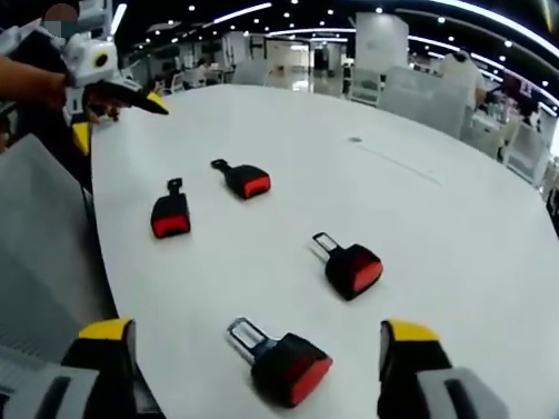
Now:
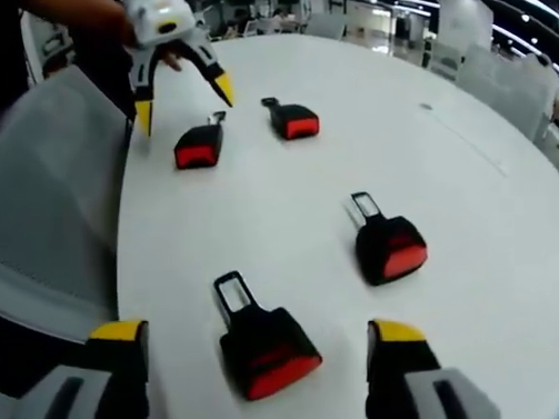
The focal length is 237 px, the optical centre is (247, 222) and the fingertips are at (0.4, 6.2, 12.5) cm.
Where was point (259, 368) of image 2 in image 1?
[293, 377]
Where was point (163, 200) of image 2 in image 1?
[152, 268]
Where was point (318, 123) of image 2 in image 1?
[269, 180]
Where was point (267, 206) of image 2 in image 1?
[246, 259]
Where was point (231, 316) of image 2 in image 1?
[251, 351]
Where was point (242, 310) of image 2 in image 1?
[258, 345]
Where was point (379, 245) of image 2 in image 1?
[346, 269]
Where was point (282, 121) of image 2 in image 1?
[238, 183]
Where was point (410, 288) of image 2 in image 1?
[376, 295]
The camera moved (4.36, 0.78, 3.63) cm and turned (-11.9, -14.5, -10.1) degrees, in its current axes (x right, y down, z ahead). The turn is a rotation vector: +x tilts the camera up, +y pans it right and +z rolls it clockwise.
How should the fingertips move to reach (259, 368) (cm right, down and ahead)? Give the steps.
Match in image 1: (293, 377)
Lens distortion: noticeable, but triangulation still works here
Corrected for the turn = (293, 377) rotated by (11.9, 14.5, 10.1) degrees = (327, 332)
Shift in x = 327 - 259 = 68 px
Pixels from centre = 327 - 247 = 80 px
Depth = (focal length * move right - pixels from centre * move ahead) / shift = (237 * 4.36 - 80 * 3.63) / 68 = (1033.32 - 290.4) / 68 = 742.92 / 68 = 10.9 cm
Right of the camera ~ 0.7 cm
Down from the camera ~ 7.8 cm
Offset = (right, down, depth) - fingertips = (0.7, 7.8, 10.9) - (0.4, 6.2, 12.5) = (0.3, 1.6, -1.6) cm
Between the fingers? maybe
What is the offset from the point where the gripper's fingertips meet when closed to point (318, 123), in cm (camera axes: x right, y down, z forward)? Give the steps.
Match in image 1: (269, 180)
Lens distortion: too large to triangulate
Estimated depth ~ 27.8 cm
Right of the camera ~ 9.2 cm
Down from the camera ~ -12.7 cm
Offset = (right, down, depth) - fingertips = (9.2, -12.7, 27.8) - (0.4, 6.2, 12.5) = (8.8, -18.9, 15.3) cm
Between the fingers? no
